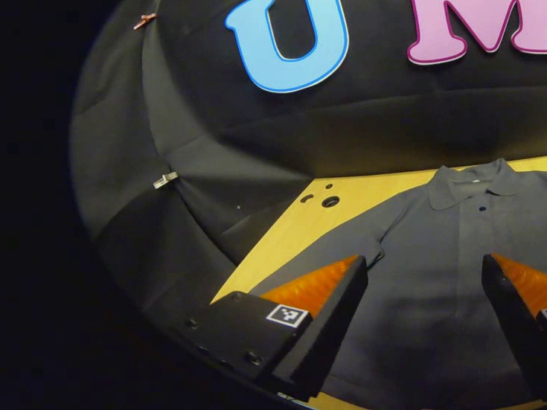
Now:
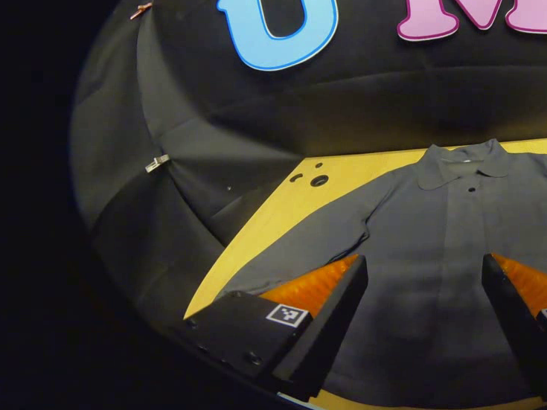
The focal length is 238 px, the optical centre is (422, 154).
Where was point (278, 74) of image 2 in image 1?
[289, 96]
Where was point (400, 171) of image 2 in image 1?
[411, 192]
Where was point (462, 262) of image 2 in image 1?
[474, 278]
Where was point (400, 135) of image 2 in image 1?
[410, 156]
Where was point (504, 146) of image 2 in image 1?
[511, 165]
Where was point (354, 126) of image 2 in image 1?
[365, 148]
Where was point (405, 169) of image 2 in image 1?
[416, 190]
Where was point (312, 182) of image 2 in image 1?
[324, 203]
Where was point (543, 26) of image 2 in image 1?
out of view
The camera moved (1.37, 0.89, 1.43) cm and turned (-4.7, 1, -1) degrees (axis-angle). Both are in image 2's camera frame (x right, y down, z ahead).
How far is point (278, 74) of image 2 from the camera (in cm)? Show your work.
Match in image 1: (289, 96)
Lens distortion: too large to triangulate
Estimated depth ~ 46.9 cm
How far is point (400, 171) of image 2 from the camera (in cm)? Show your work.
Match in image 1: (411, 192)
Lens distortion: too large to triangulate
Estimated depth ~ 55.2 cm
